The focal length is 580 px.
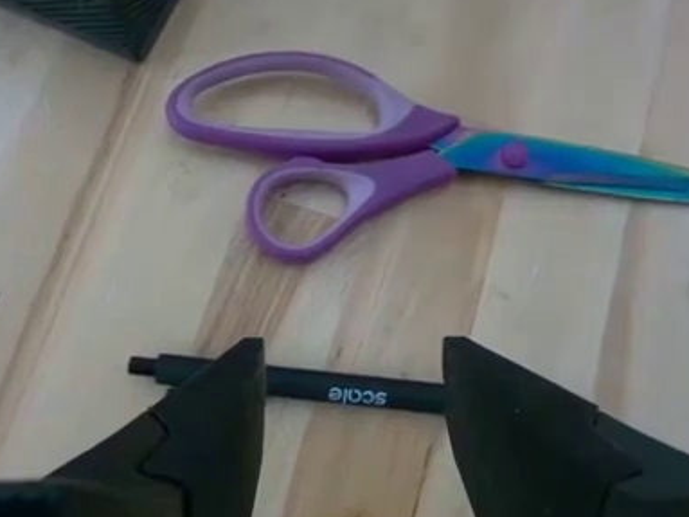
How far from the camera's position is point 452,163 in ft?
0.735

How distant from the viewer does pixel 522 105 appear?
0.753 ft

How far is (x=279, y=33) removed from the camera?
0.230 m

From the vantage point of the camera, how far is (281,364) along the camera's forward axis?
206 millimetres

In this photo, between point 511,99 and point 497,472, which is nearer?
point 497,472

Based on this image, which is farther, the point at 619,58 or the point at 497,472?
the point at 619,58

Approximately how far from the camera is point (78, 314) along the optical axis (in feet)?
0.662

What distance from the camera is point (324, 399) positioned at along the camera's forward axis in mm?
202

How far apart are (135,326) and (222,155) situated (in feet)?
0.234

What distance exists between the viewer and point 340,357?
20.9 centimetres

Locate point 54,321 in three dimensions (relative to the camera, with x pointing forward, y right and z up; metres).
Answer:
(0.200, -0.104, -0.022)

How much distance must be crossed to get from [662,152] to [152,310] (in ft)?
0.666

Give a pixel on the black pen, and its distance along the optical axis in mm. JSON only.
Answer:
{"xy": [297, 388], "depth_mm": 201}

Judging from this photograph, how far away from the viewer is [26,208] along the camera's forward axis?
0.207m

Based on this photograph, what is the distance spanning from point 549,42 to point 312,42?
93 mm

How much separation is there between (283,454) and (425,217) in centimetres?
10.1

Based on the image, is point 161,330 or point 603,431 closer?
point 603,431

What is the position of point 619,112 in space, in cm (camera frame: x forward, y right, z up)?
(23.3, 10.6, 5.6)
